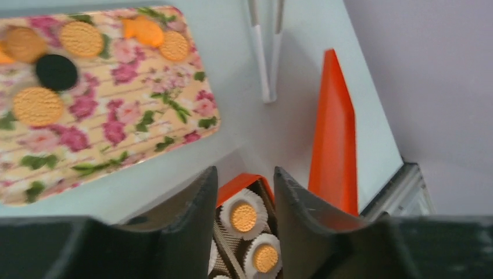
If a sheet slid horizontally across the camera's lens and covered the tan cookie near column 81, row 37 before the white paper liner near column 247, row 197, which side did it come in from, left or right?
Left

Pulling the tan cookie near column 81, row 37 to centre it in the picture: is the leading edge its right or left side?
Right

